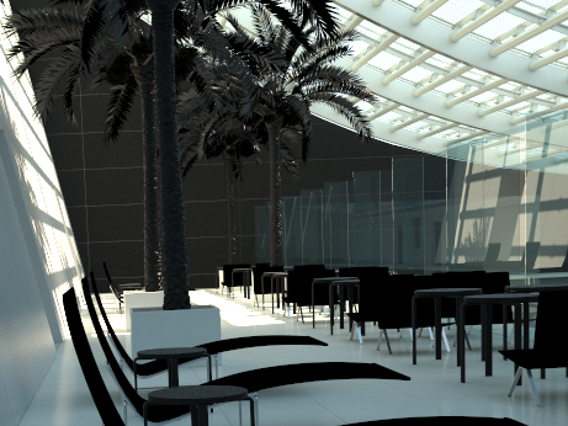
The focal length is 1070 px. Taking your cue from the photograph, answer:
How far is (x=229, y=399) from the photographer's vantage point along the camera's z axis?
18.6 ft

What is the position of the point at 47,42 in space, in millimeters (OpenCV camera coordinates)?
(-3711, -2658, 17153)

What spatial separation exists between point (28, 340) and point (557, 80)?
17.9 m

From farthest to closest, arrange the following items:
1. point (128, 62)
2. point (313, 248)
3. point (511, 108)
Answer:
point (511, 108)
point (313, 248)
point (128, 62)

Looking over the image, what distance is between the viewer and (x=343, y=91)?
25.6 metres

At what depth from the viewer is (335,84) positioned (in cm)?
2540

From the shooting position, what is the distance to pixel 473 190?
1543 centimetres

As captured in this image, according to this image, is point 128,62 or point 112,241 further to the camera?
point 112,241

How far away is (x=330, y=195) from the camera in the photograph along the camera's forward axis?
23.8m

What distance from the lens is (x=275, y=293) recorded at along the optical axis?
2407cm

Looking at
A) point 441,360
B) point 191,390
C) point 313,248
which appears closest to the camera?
point 191,390

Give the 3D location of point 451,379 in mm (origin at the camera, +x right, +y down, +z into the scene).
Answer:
(1554, 1553, 10123)

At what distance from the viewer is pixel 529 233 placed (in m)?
12.6

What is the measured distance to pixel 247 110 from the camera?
25800 millimetres

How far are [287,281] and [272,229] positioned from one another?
21.0ft

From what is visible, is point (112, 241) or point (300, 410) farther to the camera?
point (112, 241)

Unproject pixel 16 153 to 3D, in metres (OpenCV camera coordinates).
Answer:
(-4.36, -0.99, 17.56)

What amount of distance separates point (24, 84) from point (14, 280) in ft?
62.7

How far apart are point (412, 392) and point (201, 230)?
28169 mm

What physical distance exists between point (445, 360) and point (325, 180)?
26.3 m

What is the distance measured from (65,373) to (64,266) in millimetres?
11939

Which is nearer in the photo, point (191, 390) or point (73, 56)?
point (191, 390)

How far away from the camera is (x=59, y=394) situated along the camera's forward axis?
9.85 m
